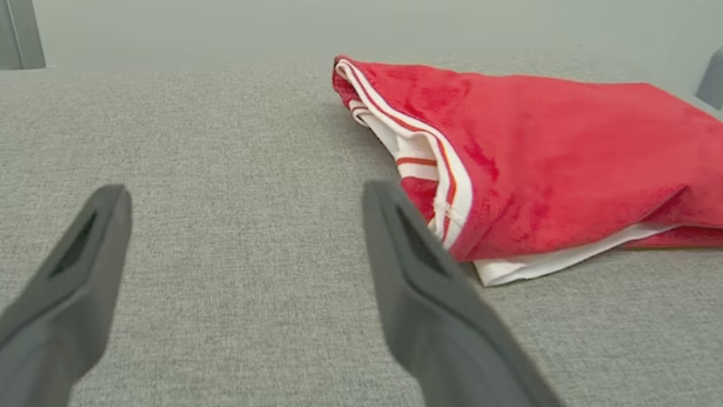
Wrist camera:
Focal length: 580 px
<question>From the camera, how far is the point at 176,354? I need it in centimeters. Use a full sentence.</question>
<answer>In camera coordinates, the point at 176,354 has a depth of 21.5 cm.</answer>
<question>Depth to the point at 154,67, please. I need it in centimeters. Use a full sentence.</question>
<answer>Looking through the camera, the point at 154,67 is about 41.8 cm away.</answer>
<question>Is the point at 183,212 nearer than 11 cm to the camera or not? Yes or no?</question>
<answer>No</answer>
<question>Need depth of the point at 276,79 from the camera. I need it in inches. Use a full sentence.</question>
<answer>In this image, the depth of the point at 276,79 is roughly 16.4 in.</answer>
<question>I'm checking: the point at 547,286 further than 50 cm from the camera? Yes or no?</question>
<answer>No</answer>
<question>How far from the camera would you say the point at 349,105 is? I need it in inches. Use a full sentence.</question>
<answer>The distance between the lens and the point at 349,105 is 13.2 in.</answer>
